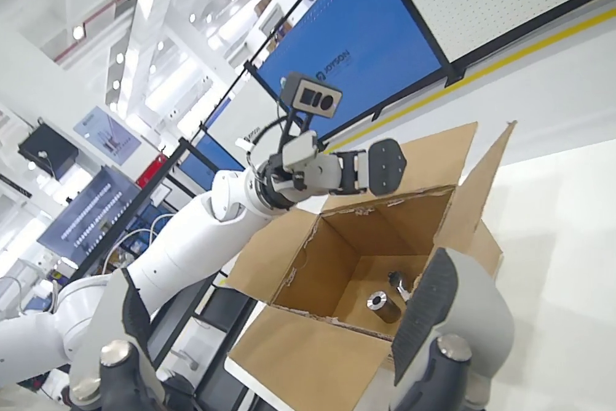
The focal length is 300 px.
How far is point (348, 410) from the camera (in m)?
0.306
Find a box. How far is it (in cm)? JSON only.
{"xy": [316, 346], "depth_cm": 40.6}
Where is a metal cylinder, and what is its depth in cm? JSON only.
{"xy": [379, 303], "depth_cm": 52.0}
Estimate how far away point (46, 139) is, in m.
3.980
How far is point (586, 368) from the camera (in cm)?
30.7
